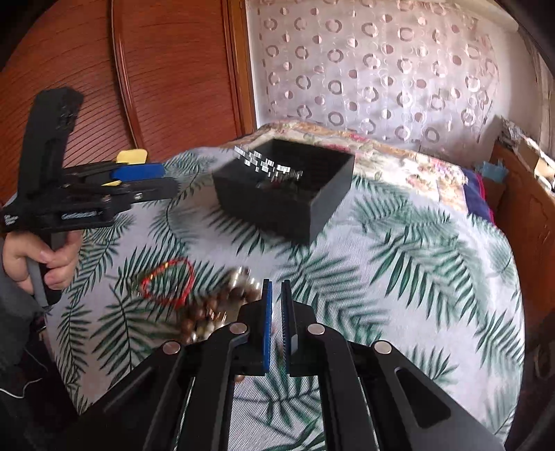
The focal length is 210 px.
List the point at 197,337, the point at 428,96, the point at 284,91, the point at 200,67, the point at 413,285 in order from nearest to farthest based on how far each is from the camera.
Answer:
the point at 197,337
the point at 413,285
the point at 200,67
the point at 428,96
the point at 284,91

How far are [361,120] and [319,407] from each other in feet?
6.879

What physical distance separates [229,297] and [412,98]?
2.028 metres

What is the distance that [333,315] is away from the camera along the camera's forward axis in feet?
0.527

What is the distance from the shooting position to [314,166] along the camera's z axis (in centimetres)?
28.4

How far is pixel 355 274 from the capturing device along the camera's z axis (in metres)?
0.187

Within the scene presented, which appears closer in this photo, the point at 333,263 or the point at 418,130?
the point at 333,263

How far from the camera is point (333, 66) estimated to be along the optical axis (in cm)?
142.7

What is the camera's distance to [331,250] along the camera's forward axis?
0.210 meters

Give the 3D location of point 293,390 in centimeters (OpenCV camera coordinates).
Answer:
(1.2, 10.9, 12.0)

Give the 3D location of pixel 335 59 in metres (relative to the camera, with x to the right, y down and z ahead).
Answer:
(0.520, -1.554, 1.367)

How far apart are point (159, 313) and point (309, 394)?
14.9 centimetres

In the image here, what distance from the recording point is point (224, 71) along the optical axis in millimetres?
977

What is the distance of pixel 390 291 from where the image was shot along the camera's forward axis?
0.168m

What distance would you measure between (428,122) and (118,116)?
7.128 ft

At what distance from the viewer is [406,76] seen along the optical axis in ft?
3.812

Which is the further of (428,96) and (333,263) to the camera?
(428,96)

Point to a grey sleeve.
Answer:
[14,312]
